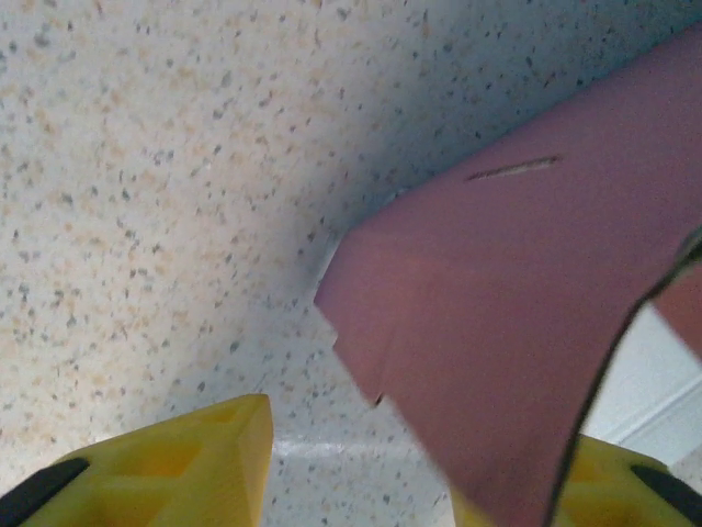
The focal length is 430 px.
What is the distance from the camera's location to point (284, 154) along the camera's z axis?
0.495 ft

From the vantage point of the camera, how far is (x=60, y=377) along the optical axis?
0.14 m

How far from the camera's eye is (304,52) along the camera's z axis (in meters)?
0.15

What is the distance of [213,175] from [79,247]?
0.05m

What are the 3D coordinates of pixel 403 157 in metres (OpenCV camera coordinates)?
(0.020, -0.040, 0.162)

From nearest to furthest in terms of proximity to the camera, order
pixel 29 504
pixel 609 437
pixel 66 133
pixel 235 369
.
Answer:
pixel 29 504, pixel 66 133, pixel 235 369, pixel 609 437

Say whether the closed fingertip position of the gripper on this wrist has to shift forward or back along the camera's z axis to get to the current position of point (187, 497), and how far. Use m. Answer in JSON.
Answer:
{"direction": "back", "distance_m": 0.038}

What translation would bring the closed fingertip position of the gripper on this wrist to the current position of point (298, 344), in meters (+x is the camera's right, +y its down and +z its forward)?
(-0.021, -0.003, 0.070)

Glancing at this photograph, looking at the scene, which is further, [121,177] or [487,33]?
[487,33]

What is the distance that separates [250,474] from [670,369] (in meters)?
0.23

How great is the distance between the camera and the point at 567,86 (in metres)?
0.17

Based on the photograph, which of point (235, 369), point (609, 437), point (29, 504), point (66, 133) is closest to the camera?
point (29, 504)

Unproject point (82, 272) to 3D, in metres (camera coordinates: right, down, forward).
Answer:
(-0.089, 0.003, 0.140)

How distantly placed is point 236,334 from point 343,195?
2.54 inches

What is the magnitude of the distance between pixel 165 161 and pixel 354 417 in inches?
4.75

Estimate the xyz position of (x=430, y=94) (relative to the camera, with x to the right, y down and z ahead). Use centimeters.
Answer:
(3.0, -6.3, 16.1)

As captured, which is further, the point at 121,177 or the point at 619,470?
the point at 121,177

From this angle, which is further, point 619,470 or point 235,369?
point 235,369

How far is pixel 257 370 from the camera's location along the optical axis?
16.1 cm

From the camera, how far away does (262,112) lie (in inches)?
5.78

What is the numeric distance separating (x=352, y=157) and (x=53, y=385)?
0.428ft

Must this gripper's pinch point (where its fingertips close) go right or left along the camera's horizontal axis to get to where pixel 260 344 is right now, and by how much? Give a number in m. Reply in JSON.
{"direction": "left", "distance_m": 0.035}

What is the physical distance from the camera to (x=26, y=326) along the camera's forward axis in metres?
0.14

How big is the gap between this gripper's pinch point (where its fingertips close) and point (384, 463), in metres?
0.10

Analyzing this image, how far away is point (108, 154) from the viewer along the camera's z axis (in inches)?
5.38

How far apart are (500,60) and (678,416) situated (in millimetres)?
205

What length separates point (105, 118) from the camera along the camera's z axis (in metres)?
0.14
